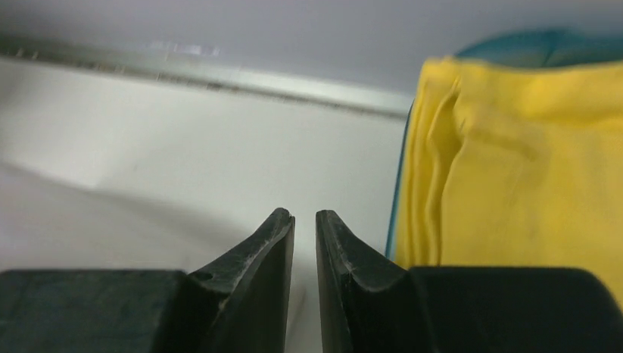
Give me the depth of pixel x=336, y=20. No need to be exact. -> 24 centimeters
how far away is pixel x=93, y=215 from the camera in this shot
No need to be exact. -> 31 centimeters
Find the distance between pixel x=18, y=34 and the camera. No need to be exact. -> 43 centimeters
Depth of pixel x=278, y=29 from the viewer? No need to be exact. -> 27 centimeters
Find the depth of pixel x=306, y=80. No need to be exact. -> 32 centimeters
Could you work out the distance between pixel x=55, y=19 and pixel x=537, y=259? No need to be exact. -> 51 centimeters
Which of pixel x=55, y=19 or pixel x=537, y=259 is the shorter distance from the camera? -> pixel x=537, y=259
